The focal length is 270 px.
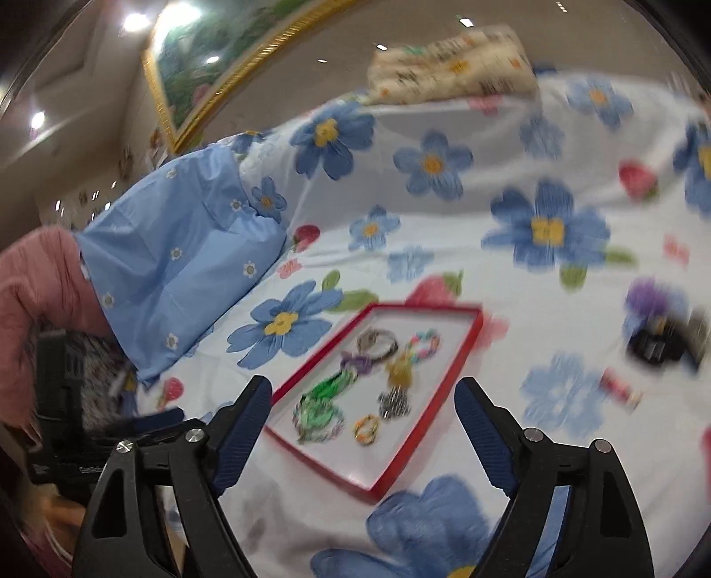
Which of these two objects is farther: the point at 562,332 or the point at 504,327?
the point at 504,327

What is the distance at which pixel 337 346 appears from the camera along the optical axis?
1.441 feet

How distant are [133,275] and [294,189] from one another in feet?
1.854

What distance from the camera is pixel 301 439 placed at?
30.0 cm

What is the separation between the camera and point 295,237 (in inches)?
32.89

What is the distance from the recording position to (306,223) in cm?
80.2

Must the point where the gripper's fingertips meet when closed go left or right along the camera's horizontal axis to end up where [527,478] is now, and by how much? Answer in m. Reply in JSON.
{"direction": "right", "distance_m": 0.044}

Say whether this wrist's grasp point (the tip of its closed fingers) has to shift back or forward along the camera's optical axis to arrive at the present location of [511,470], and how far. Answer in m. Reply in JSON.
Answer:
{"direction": "back", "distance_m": 0.069}

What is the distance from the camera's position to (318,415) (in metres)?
0.322

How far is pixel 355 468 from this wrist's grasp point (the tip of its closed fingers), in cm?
17.4

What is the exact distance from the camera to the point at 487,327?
0.351m

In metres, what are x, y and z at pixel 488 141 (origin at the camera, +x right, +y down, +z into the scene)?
(0.277, -0.357, 0.473)

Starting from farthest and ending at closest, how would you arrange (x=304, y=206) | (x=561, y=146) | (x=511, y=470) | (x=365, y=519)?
1. (x=304, y=206)
2. (x=561, y=146)
3. (x=365, y=519)
4. (x=511, y=470)

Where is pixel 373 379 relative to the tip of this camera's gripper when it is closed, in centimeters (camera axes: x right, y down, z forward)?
(1.5, 6.2, 22.9)

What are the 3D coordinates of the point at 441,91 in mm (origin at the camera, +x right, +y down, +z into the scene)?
(186, -494, 471)

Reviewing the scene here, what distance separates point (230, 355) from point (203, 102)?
1327mm

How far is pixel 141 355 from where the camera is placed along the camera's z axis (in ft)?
1.927

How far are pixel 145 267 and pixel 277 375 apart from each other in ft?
2.001

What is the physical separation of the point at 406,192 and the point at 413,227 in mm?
88

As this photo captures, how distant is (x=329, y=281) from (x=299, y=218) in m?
0.290

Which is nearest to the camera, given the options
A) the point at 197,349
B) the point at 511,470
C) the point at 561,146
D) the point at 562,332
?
the point at 511,470

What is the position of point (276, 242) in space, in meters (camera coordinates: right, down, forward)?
(-0.270, -0.200, 0.830)

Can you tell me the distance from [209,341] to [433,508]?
2.061 ft

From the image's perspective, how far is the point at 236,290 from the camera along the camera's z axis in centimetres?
73.0

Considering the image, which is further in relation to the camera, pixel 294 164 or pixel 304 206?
pixel 304 206

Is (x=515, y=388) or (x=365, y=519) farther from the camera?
(x=515, y=388)

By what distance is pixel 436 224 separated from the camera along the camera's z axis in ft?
1.945
